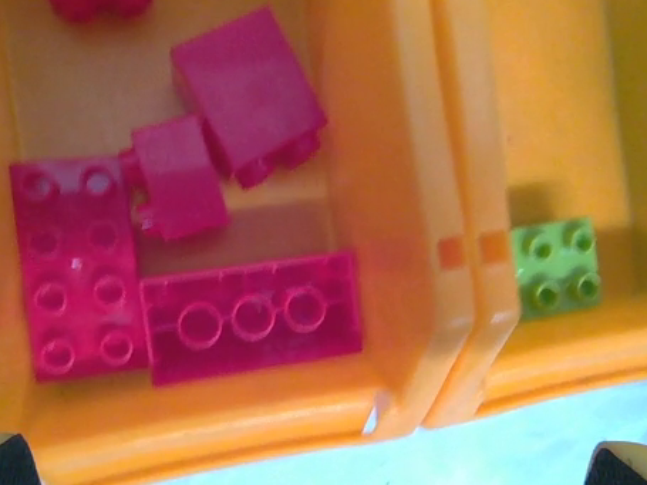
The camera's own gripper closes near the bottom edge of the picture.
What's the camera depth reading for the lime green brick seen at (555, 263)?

19.0 cm, roughly.

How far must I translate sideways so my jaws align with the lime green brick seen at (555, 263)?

Close to 8.4 cm right.

